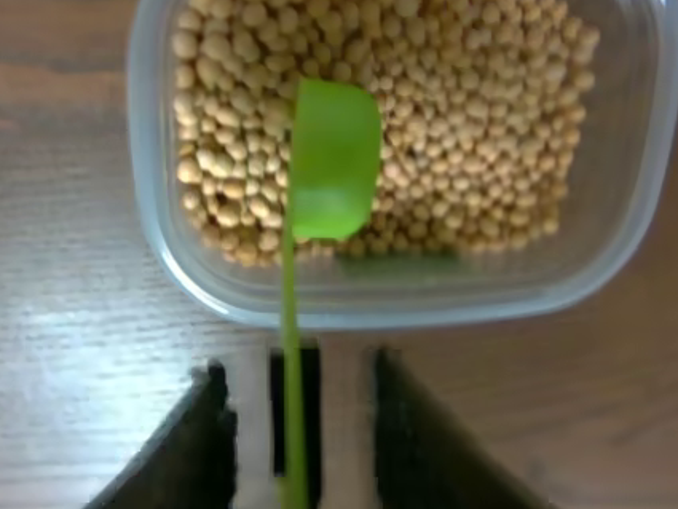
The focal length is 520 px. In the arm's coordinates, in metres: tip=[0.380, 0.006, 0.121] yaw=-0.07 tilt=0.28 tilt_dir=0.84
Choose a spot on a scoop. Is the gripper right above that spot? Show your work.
Scoop: at (337, 118)
Going straight down, the gripper lands at: (255, 305)
Offset right in the image ≈ 0.025 m
Offset up in the image ≈ 0.053 m
Image right, in the arm's axes = (cos(yaw), sin(yaw)) = (cos(-0.07), sin(-0.07)) = (0.998, -0.070)
Image up, in the arm's axes = (-sin(yaw), cos(yaw)) = (0.070, 0.998)
Move = offset right × image right + offset up × image up = 0.025 × (0.998, -0.070) + 0.053 × (0.070, 0.998) = (0.029, 0.051) m
Target = tip + move = (0.380, 0.006) + (0.029, 0.051) = (0.409, 0.057) m
Distance to move = √(0.029² + 0.051²) = 0.059 m
Lined up (within 0.02 m)? 0.059 ≥ 0.02, so no
